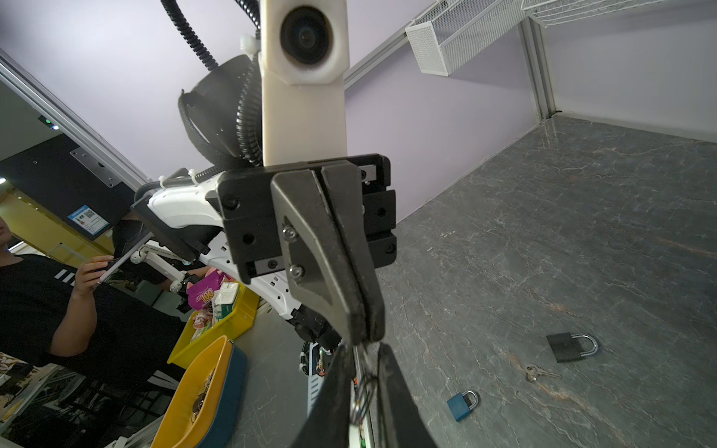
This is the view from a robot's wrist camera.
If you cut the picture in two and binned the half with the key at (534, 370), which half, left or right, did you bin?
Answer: Right.
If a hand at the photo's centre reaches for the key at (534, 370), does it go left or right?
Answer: Right.
